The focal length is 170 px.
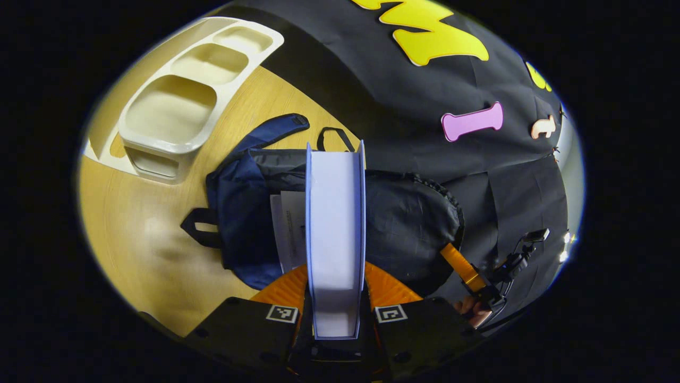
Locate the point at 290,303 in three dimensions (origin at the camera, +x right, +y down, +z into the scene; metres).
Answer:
(-0.028, 0.072, 0.076)

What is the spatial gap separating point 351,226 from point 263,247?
175 millimetres

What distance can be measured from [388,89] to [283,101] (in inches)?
11.50

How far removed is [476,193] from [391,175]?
0.740 m

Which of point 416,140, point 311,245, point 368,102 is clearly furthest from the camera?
point 416,140

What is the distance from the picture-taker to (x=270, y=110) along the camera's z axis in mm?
308

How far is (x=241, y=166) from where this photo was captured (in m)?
0.220

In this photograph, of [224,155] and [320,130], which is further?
[320,130]

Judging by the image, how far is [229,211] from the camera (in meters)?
0.197

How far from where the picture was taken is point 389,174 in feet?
0.838

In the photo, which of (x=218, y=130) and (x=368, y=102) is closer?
(x=218, y=130)

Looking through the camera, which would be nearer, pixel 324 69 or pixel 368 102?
pixel 324 69

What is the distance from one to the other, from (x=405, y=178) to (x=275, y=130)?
0.883ft

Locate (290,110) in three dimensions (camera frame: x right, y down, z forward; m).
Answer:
(-0.120, -0.233, 0.359)

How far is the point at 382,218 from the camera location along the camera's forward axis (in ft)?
0.794

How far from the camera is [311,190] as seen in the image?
112mm

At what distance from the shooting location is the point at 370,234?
244mm

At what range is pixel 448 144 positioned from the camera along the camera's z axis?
0.579m

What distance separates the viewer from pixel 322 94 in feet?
1.345

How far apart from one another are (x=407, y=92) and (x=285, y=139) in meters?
0.377

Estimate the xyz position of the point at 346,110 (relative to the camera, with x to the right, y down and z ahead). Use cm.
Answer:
(2.2, -30.4, 48.0)

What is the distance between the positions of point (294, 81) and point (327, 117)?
17.5 cm

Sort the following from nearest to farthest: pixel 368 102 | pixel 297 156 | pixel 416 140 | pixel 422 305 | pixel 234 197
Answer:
pixel 422 305 → pixel 234 197 → pixel 297 156 → pixel 368 102 → pixel 416 140
